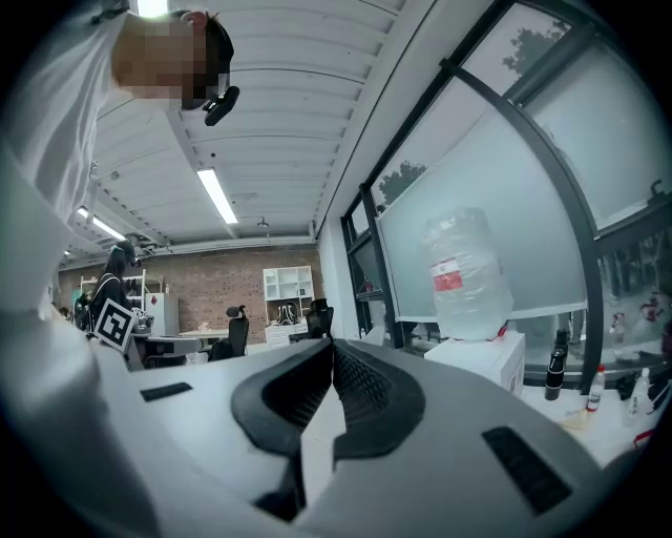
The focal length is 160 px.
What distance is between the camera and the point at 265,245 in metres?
3.32

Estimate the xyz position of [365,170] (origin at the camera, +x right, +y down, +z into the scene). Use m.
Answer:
(0.353, -1.178, 1.861)

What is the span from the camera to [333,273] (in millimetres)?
2772

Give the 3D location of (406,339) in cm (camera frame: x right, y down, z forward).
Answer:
(79.5, 91.4, 164.1)

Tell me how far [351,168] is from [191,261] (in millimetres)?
3851

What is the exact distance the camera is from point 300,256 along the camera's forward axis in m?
3.67

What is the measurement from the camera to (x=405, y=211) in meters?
1.49

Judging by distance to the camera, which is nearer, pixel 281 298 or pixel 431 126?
pixel 431 126

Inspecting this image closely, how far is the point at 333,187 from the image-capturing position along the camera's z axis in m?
2.23

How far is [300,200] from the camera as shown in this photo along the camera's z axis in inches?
105.04

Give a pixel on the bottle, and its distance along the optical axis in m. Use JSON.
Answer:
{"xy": [463, 275], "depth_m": 0.420}

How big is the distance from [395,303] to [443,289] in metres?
1.31

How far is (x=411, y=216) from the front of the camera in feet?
4.67

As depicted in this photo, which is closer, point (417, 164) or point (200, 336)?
point (417, 164)

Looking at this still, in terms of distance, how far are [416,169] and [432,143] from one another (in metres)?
0.28

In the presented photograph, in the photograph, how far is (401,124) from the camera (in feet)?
3.99

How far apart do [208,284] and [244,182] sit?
2408 mm

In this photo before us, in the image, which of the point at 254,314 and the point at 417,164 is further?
the point at 254,314
